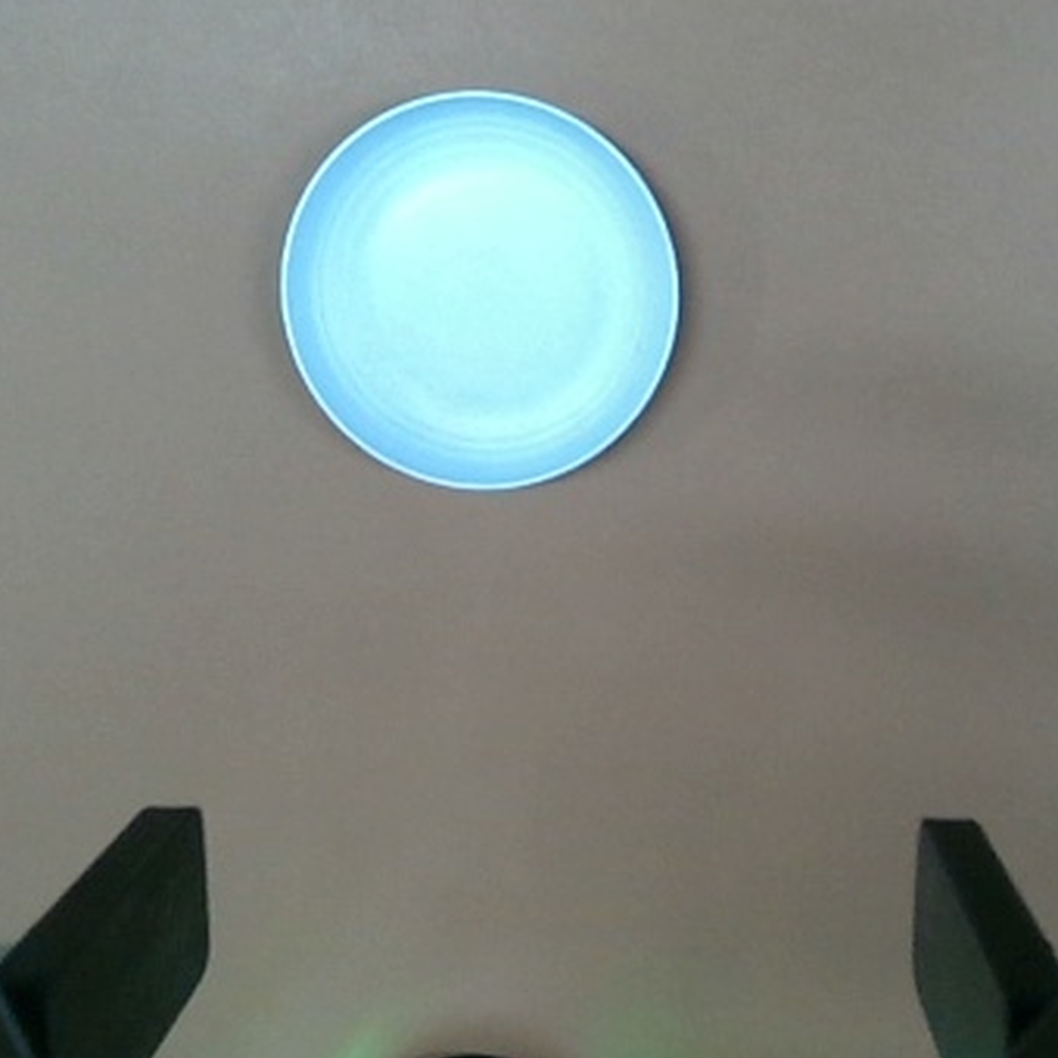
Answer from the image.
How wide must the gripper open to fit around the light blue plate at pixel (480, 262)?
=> approximately 19.7 centimeters
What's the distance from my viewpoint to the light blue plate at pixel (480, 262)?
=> approximately 61.7 centimeters
